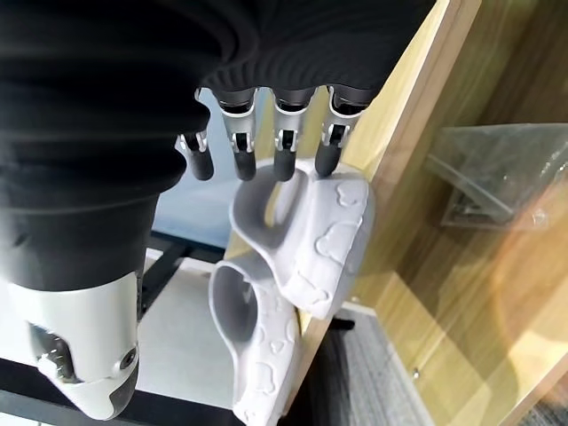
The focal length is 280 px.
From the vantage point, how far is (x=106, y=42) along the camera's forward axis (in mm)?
42

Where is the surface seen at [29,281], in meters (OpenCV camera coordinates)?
(-0.054, 0.012, 0.063)

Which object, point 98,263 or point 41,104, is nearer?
point 41,104

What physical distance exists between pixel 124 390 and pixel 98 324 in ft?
0.114

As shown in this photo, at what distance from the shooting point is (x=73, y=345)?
0.074 metres

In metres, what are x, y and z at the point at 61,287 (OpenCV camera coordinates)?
(-0.048, 0.014, 0.065)

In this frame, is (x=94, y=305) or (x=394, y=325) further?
(x=394, y=325)

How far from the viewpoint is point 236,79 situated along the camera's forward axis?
2.89 inches

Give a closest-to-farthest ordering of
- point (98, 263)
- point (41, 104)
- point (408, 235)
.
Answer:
point (41, 104) < point (98, 263) < point (408, 235)

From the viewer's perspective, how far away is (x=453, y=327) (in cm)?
38.8

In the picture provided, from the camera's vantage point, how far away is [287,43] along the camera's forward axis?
6.1cm

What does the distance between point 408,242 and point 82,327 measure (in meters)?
0.526

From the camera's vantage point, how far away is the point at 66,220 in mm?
57

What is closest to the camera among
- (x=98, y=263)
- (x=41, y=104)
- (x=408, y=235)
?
(x=41, y=104)

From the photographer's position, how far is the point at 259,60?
0.216 ft

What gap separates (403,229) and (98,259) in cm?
51.5

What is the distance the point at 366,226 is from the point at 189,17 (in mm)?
133

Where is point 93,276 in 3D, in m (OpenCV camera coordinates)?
(-0.042, 0.012, 0.066)

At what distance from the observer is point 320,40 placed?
62mm

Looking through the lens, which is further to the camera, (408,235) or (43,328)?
(408,235)

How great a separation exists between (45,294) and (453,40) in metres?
0.192

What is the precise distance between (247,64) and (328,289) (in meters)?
0.127

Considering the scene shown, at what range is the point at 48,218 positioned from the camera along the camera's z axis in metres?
0.055
